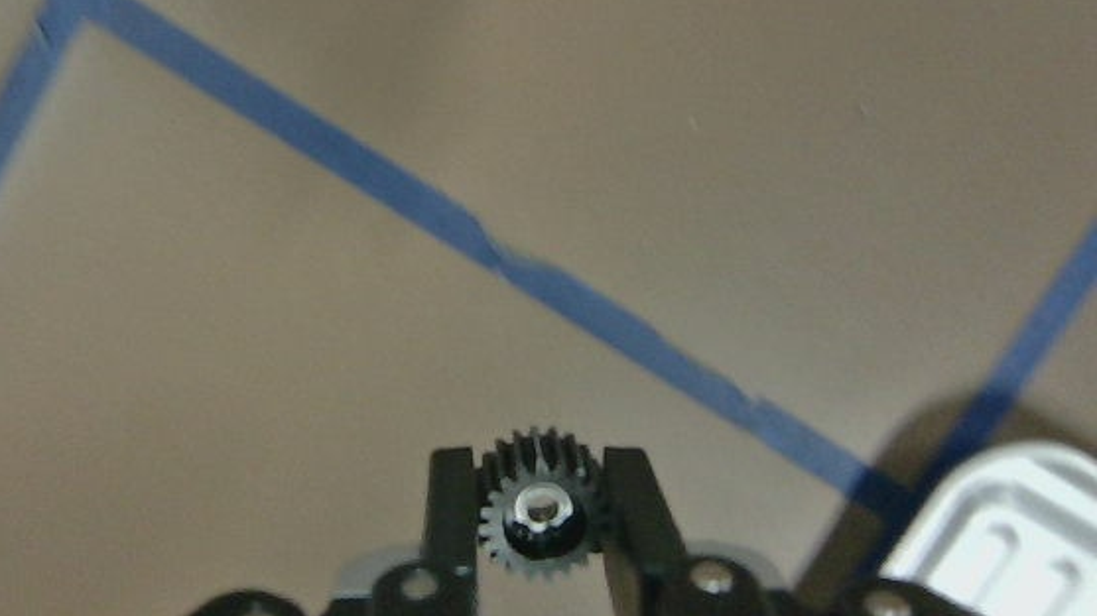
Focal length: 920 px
To pick up the gear, how wide is it across (m)? Format: JSON -> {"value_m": 0.018}
I'd like the distance from the camera to the gear. [m] Format: JSON -> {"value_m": 0.139}
